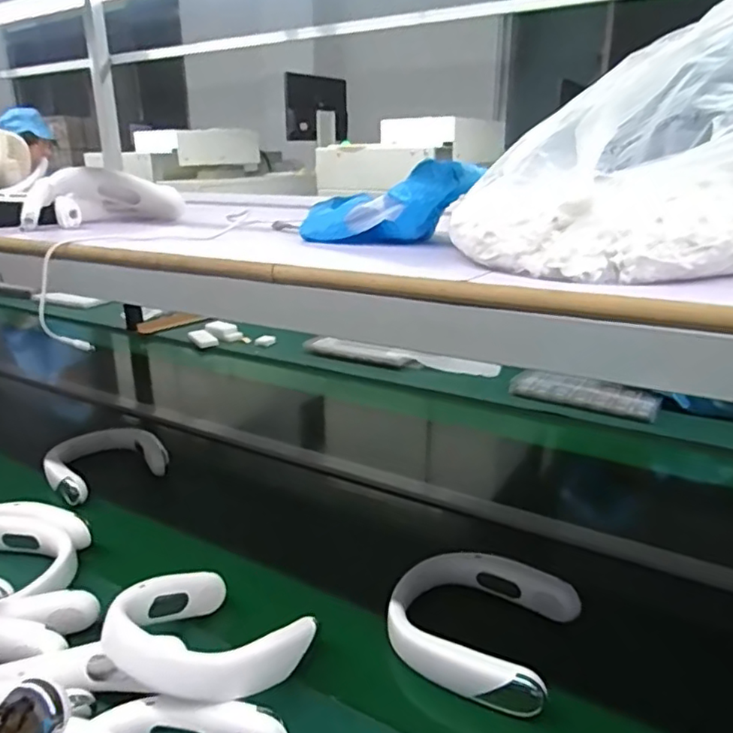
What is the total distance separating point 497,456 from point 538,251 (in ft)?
7.341

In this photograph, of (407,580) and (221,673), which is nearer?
(221,673)

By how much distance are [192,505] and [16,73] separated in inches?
60.77

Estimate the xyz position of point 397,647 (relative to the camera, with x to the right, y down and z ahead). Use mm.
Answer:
(38, 338, 718)

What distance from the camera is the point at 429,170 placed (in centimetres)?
61.9

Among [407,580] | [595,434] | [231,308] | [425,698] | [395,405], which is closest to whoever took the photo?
[425,698]

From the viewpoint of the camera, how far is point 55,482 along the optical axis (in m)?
1.028

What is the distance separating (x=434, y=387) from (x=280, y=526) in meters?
0.845

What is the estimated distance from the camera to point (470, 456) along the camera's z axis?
8.589 ft

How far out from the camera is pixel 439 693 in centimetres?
71.2

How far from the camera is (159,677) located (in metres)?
0.581

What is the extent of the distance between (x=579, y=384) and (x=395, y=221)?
3.304ft

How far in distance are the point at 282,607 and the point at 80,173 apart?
680mm

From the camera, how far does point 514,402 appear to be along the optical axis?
1543 mm

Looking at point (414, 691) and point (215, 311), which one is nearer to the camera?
point (414, 691)

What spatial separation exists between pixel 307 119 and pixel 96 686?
2.529 m

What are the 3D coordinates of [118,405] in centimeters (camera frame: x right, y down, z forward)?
(-65.4, 10.4, 157.3)

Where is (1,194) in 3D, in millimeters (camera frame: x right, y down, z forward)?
(-513, -241, 839)

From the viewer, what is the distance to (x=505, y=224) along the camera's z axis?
0.469 meters

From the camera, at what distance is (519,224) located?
45.8cm

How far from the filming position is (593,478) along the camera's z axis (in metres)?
1.877

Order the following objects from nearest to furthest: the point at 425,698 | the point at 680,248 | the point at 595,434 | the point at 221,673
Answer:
1. the point at 680,248
2. the point at 221,673
3. the point at 425,698
4. the point at 595,434

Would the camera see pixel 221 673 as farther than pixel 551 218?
Yes
